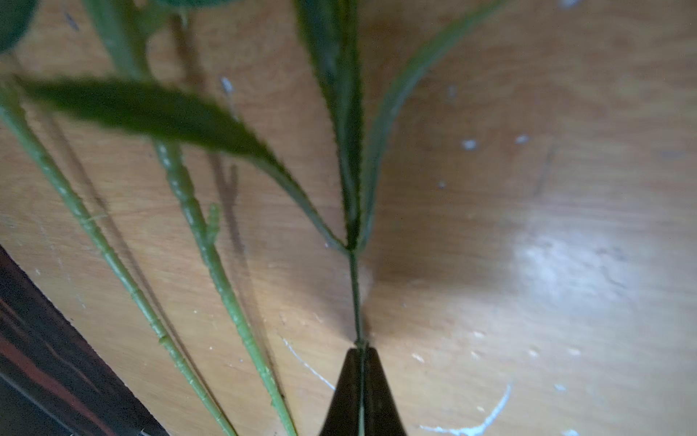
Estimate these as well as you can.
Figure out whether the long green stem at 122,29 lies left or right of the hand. left
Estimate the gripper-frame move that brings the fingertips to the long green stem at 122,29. left by 0.062 m, then up by 0.101 m, then forward by 0.017 m
